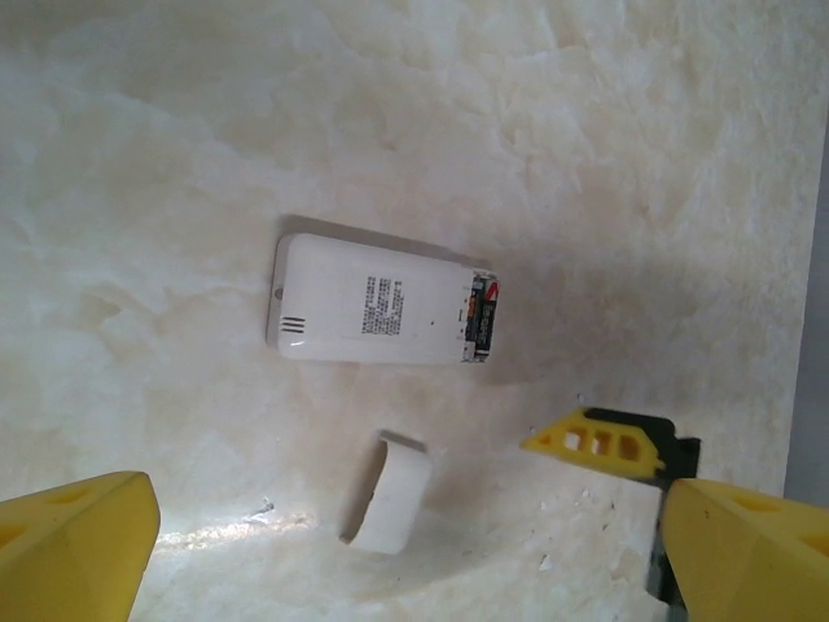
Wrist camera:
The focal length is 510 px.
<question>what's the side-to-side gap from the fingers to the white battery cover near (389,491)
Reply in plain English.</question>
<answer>Roughly 1.0 cm left for the white battery cover.</answer>
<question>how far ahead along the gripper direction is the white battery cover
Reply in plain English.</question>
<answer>12.4 cm from the fingertips.</answer>
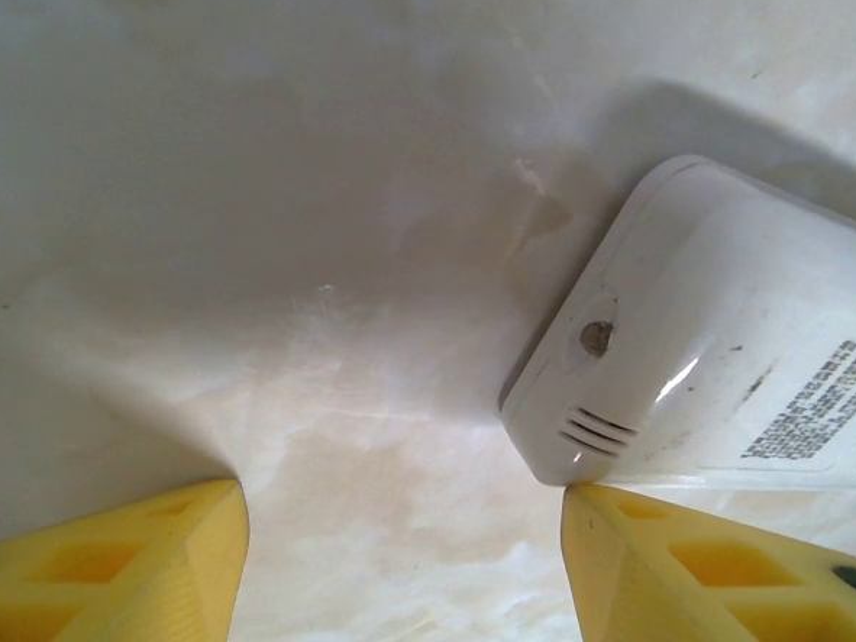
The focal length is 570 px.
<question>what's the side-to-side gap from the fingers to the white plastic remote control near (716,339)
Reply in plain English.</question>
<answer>Roughly 4.1 cm right for the white plastic remote control near (716,339).</answer>
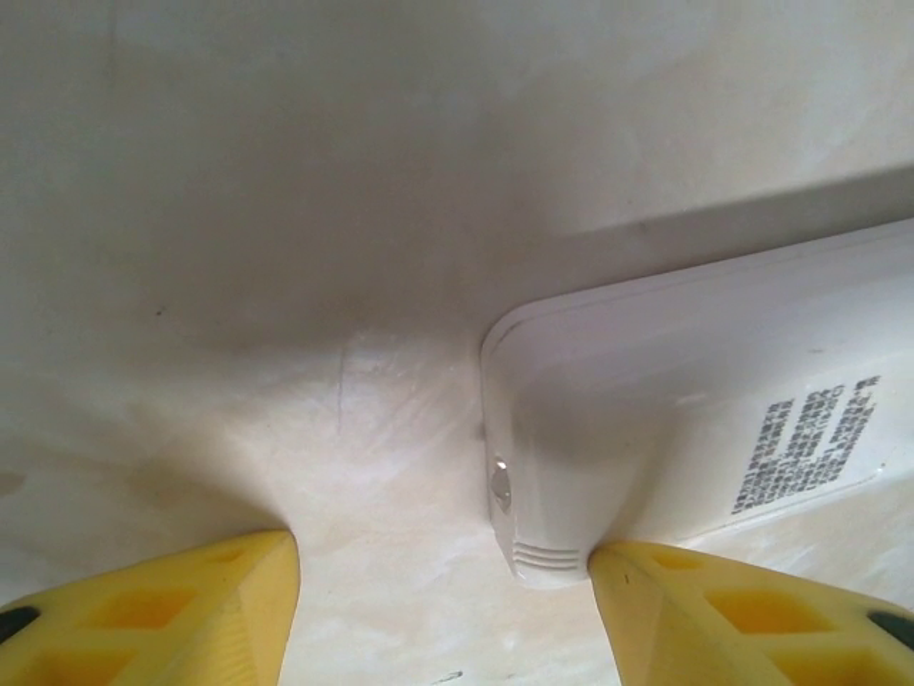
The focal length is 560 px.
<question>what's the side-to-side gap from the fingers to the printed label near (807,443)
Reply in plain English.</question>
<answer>Roughly 5.4 cm right for the printed label near (807,443).</answer>
